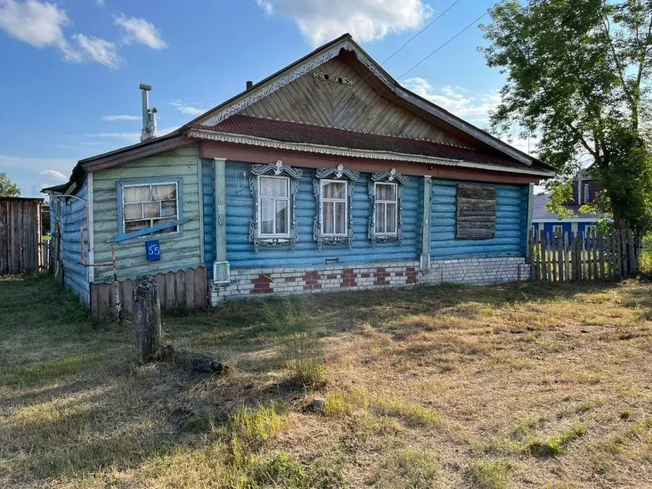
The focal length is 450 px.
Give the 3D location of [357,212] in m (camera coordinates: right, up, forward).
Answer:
(0.74, 0.75, 10.52)

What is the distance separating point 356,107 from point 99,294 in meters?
7.05

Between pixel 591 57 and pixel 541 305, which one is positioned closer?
pixel 541 305

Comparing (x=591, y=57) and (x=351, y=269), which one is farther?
(x=591, y=57)

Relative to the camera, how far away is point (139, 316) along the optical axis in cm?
504

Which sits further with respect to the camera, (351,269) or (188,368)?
(351,269)

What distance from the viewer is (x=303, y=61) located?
379 inches

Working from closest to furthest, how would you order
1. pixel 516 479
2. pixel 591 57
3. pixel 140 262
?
pixel 516 479
pixel 140 262
pixel 591 57

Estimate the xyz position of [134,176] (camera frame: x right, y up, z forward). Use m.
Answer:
(-3.37, 1.20, 7.93)

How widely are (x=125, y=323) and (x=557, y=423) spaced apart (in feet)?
20.6

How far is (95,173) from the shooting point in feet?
24.8

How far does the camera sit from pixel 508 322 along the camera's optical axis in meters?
7.41

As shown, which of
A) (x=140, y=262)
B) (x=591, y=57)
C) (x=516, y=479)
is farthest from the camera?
(x=591, y=57)

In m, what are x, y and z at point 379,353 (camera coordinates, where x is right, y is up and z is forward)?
(0.66, -1.36, 5.61)

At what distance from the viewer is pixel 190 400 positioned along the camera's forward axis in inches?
159

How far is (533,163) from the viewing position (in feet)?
42.1

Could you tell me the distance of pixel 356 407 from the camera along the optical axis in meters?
3.89

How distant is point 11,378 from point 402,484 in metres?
4.32

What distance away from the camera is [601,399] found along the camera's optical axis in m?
4.03

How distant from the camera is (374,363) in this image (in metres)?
5.19

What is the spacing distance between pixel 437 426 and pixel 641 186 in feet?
44.3

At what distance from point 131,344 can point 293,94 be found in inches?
252

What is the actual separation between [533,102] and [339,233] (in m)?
9.38
